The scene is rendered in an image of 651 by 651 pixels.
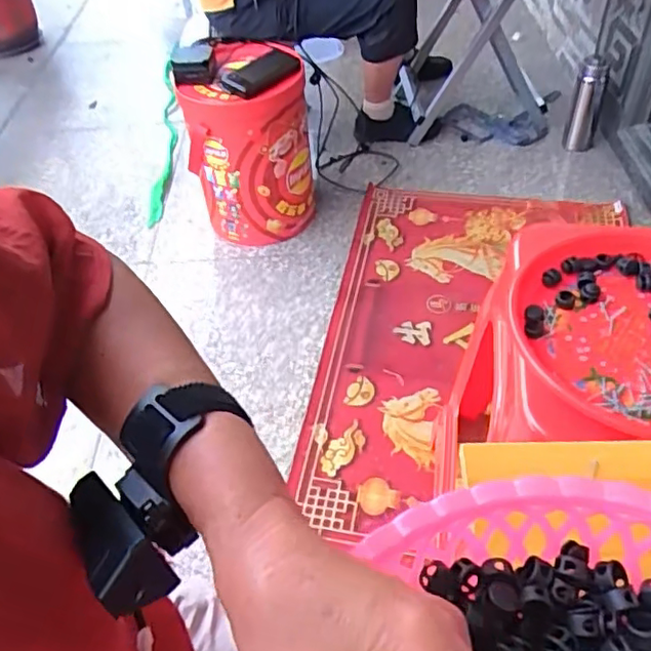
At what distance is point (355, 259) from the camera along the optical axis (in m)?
1.350

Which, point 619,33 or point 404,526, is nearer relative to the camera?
point 404,526

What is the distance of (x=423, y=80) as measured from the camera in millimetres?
1787

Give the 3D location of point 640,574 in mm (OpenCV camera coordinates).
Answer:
(166, 131, 330)

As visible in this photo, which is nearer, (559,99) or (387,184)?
(387,184)

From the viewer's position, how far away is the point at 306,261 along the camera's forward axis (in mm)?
1341

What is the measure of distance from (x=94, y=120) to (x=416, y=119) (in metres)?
0.910

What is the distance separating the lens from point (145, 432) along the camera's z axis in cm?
27.6

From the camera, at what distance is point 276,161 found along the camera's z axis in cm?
123.2

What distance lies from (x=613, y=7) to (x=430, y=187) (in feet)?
2.276

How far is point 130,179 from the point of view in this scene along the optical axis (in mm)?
1591

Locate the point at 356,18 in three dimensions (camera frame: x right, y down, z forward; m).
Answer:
(0.066, -0.654, 1.310)

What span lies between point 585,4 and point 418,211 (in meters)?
0.867

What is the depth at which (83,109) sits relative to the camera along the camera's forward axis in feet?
5.872

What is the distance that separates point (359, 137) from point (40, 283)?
1.409 metres

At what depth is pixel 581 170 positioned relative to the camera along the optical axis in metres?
1.505

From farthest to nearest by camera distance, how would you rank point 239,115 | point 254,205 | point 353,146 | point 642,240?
point 353,146 > point 254,205 > point 239,115 > point 642,240

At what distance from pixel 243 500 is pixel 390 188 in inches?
50.74

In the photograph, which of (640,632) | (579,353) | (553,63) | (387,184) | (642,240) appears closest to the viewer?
(640,632)

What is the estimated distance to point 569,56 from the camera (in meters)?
1.734

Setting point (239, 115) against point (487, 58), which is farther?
point (487, 58)

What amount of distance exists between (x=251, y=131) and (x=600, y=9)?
3.729 ft

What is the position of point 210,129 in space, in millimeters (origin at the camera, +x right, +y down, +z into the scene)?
(-218, -372, 1173)
